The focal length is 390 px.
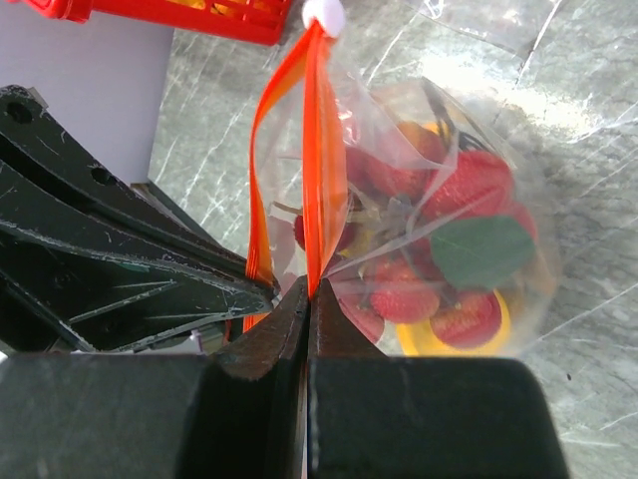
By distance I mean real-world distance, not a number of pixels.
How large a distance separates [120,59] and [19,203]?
0.57 m

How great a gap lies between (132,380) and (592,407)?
374 mm

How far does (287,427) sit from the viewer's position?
0.06 m

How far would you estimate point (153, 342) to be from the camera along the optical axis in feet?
0.55

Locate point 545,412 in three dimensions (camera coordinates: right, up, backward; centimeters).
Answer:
(1.8, -1.4, -3.2)

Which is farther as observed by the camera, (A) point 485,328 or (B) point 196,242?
(A) point 485,328

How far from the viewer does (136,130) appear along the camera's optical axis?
0.66m

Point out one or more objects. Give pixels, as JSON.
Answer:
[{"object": "green leaf", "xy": [478, 249]}, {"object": "white slider", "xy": [324, 14]}]

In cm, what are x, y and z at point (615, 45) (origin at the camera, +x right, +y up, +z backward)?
(20.3, 13.5, -27.3)

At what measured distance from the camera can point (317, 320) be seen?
99mm

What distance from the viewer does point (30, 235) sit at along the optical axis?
0.13 m

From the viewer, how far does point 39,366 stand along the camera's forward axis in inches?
1.32

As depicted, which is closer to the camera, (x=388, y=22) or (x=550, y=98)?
(x=550, y=98)

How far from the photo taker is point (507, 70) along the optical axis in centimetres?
31.6

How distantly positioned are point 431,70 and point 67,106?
1.729ft

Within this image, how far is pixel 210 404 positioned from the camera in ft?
0.12

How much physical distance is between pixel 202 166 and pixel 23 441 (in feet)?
1.94

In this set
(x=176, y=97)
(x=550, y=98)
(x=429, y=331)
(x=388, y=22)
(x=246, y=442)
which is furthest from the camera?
(x=176, y=97)
